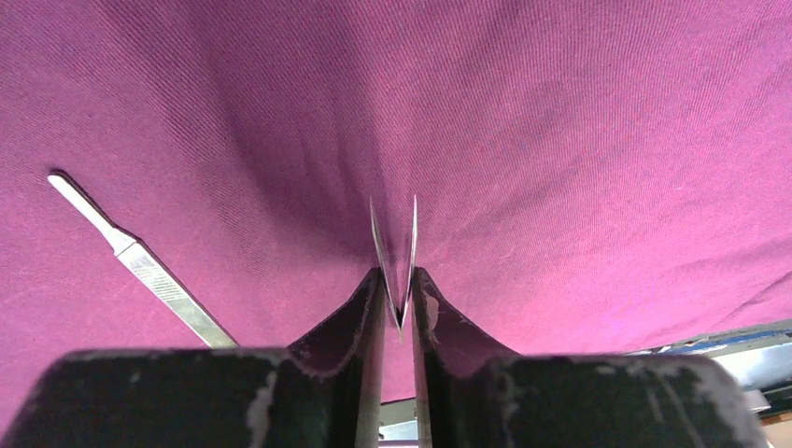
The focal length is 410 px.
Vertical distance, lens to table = 8 cm
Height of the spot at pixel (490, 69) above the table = 0 cm
